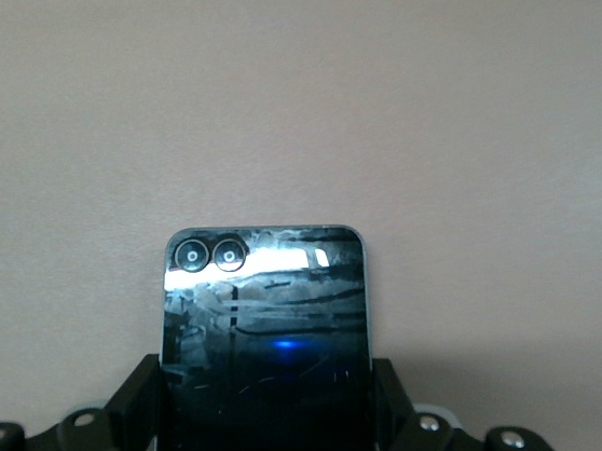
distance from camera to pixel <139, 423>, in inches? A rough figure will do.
About 5 inches.
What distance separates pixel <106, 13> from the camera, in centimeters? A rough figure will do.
Roughly 19 centimeters from the viewpoint.
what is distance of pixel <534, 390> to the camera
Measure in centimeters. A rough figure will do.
About 16 centimeters.
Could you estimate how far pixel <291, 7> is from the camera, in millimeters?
Roughly 192 millimeters from the viewpoint.
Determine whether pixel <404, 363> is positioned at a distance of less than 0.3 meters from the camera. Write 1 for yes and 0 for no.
1
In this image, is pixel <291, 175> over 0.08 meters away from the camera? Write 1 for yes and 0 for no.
1
